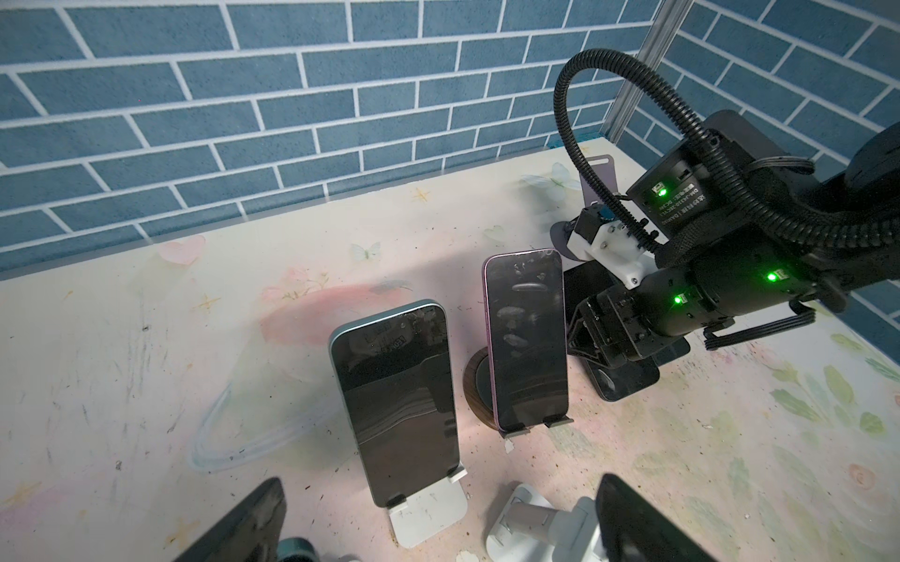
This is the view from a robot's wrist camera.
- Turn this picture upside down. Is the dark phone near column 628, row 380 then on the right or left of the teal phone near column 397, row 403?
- left
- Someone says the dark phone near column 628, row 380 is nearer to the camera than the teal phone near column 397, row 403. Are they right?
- no
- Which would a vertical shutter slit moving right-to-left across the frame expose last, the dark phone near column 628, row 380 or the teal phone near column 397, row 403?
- the teal phone
